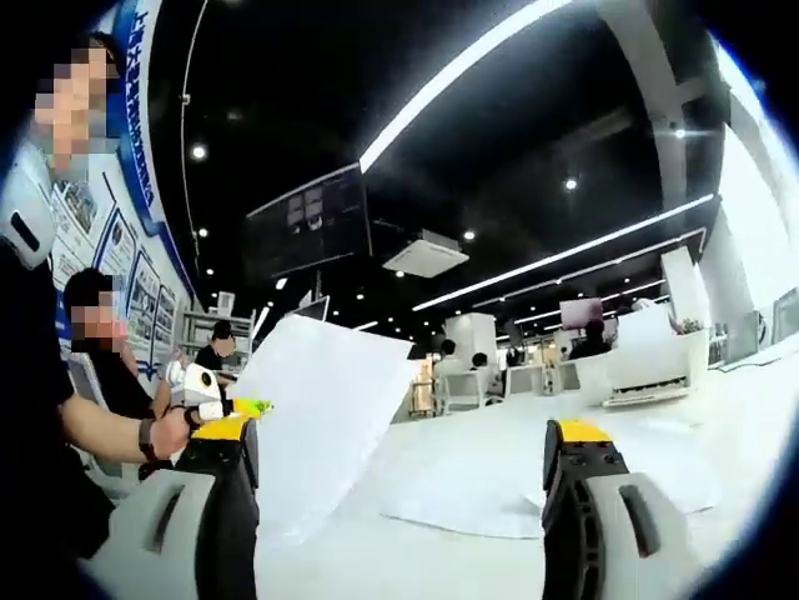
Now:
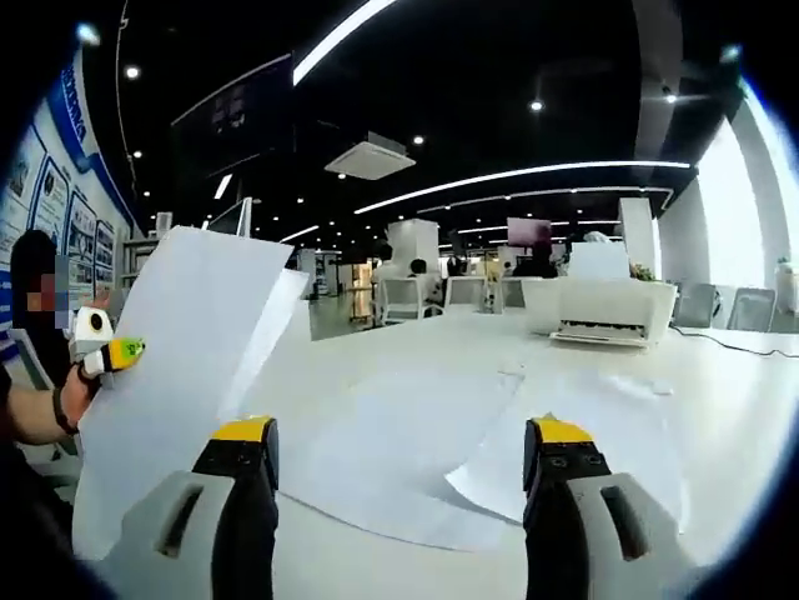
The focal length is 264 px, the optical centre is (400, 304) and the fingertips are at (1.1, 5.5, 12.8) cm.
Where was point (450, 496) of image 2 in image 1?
[526, 509]
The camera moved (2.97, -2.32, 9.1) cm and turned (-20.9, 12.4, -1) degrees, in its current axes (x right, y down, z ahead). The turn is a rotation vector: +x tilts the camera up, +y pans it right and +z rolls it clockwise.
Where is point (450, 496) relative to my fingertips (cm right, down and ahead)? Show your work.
Match in image 1: (526, 509)
Lens distortion: too large to triangulate
Depth by eye ≈ 14.6 cm
Right of the camera ≈ 3.5 cm
Down from the camera ≈ 13.5 cm
Offset = (right, down, depth) - fingertips = (3.5, 13.5, 14.6) - (1.1, 5.5, 12.8) = (2.4, 8.0, 1.8) cm
Between the fingers? no
